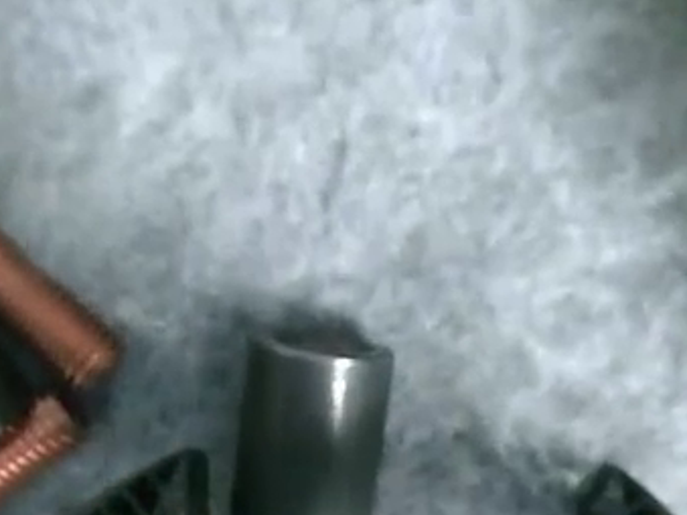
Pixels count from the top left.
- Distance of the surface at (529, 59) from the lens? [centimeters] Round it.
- It's about 12 centimeters away.
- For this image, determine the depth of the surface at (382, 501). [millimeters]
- The surface at (382, 501) sits about 123 millimeters away.
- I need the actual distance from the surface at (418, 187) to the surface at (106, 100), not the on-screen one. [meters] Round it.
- Around 0.04 meters.
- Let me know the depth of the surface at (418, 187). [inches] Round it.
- It's 5 inches away.
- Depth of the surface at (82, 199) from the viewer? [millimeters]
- It's roughly 122 millimeters from the lens.
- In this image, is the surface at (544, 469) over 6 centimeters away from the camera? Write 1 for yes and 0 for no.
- 1
